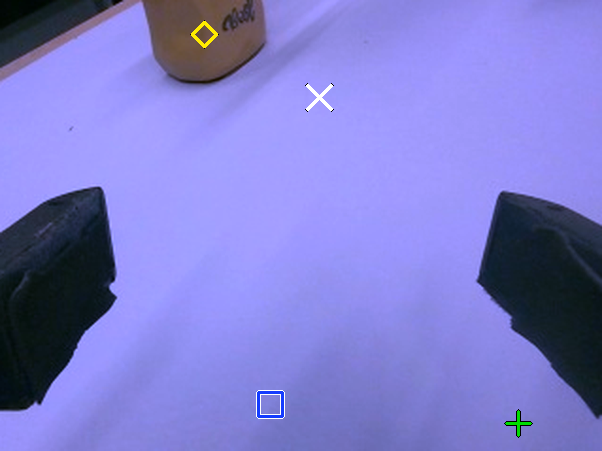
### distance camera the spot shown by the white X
About 0.248 m

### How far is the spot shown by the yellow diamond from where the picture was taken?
About 0.254 m

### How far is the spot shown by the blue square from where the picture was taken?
About 0.130 m

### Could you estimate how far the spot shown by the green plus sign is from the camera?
About 0.119 m

